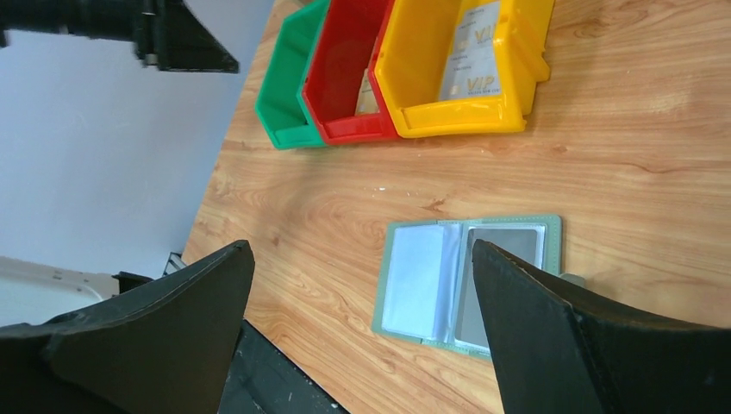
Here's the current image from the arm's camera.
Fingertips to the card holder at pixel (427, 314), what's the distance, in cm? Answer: 17.2
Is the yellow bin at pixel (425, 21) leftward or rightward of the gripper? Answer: right
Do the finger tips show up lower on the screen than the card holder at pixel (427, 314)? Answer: no
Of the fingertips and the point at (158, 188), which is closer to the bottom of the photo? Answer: the fingertips
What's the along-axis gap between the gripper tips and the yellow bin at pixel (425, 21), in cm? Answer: 27.7
